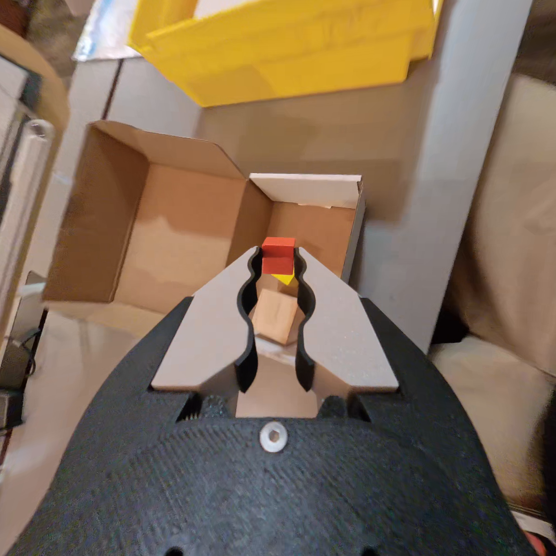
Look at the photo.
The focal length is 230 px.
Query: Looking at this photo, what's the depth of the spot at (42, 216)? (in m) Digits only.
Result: 0.488
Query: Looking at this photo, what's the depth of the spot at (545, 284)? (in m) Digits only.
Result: 0.217
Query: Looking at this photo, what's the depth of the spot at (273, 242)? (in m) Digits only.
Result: 0.150
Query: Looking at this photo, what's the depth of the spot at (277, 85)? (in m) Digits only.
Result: 0.265
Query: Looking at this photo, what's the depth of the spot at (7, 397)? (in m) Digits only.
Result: 0.414
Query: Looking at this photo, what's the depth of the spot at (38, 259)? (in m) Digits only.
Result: 0.471
